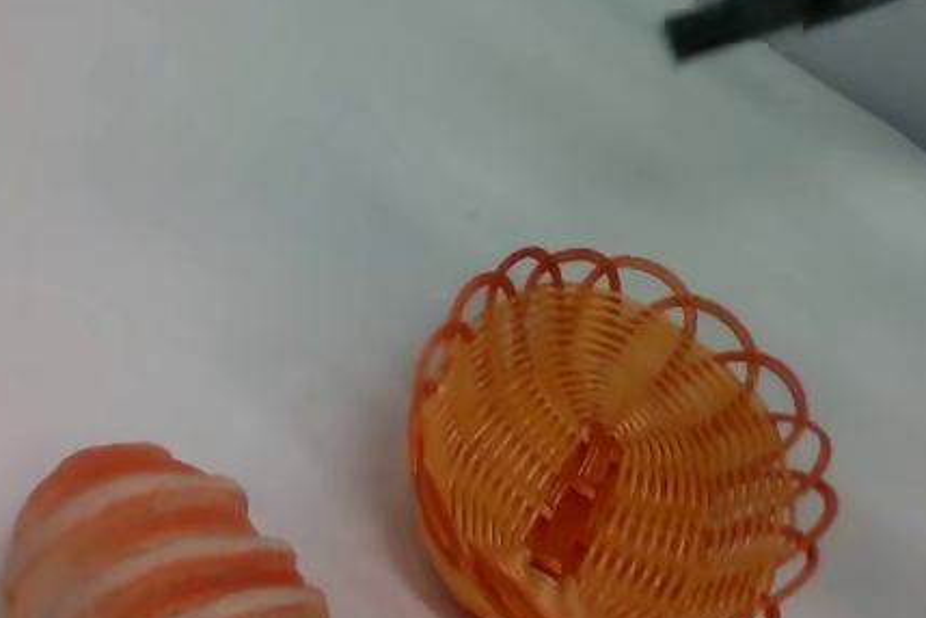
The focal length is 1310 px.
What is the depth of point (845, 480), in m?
0.492
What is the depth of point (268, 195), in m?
0.480
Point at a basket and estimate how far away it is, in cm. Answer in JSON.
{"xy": [691, 424], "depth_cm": 42.8}
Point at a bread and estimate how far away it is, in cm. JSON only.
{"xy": [160, 571], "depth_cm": 27.0}
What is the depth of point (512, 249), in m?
0.524
